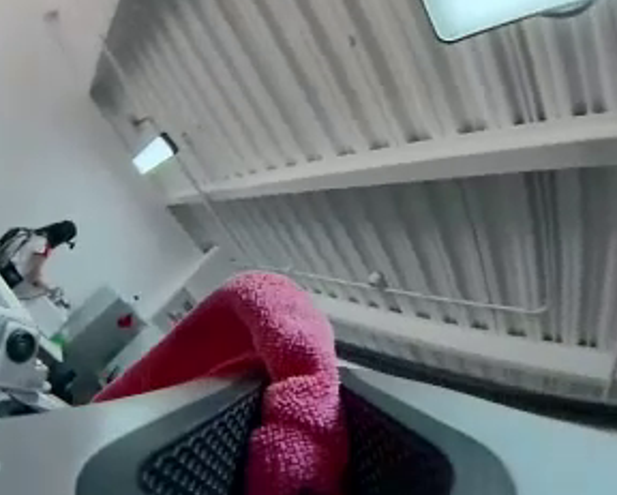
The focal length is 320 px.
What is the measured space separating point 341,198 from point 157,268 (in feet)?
9.29

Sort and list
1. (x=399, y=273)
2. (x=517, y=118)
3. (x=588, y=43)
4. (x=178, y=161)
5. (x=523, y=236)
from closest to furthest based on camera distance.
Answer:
(x=588, y=43)
(x=517, y=118)
(x=523, y=236)
(x=399, y=273)
(x=178, y=161)

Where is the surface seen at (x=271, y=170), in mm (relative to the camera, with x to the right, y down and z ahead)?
(-288, -588, 2429)

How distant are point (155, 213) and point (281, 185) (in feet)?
8.16

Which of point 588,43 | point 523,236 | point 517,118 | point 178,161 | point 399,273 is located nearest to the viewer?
point 588,43

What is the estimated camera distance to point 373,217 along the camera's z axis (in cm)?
209.4

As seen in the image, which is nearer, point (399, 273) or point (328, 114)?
point (328, 114)

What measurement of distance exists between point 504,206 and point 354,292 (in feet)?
5.46

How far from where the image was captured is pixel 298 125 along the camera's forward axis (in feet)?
6.37

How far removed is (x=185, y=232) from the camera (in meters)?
4.21

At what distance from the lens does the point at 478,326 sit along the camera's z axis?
7.190ft

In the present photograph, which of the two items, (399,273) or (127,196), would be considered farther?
(127,196)

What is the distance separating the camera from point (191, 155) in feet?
10.00

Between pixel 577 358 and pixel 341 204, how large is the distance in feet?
6.04

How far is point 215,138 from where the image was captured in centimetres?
260.2

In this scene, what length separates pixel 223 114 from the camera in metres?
2.31

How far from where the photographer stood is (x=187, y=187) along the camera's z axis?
3520mm

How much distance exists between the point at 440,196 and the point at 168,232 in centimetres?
349.6

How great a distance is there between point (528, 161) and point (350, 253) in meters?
1.56

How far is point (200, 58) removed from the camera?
79.92 inches

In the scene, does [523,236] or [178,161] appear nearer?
[523,236]

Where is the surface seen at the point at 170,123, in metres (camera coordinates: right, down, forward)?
(-1.345, -1.188, 2.875)

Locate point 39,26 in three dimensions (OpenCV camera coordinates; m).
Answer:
(-3.380, -2.670, 2.811)
